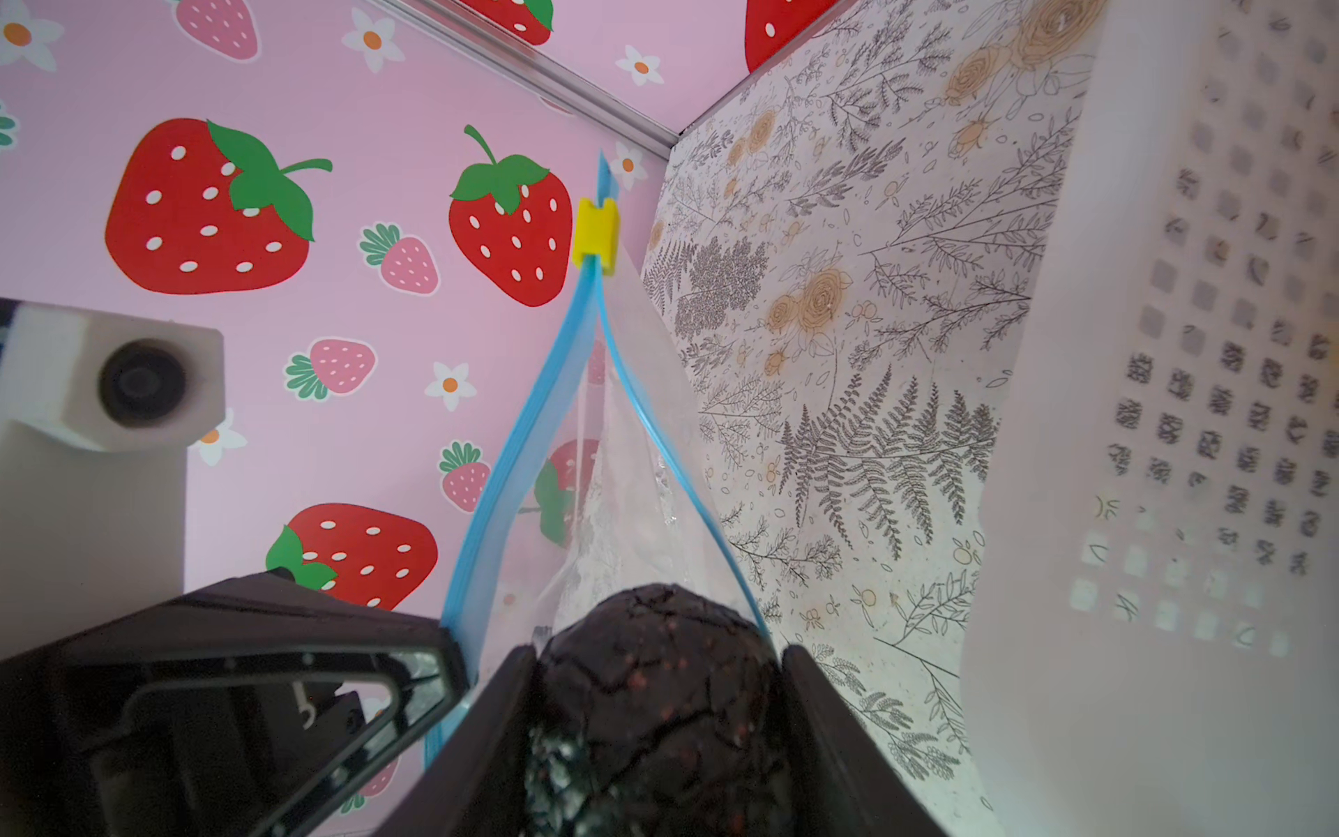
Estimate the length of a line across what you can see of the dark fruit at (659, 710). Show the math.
Real size ≈ 3.8 cm
Edge pixels: (539, 710), (780, 710)
Apparent size = 780 - 539 = 241 px
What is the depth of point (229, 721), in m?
0.114
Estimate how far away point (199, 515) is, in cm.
54.4
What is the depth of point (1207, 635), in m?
0.121
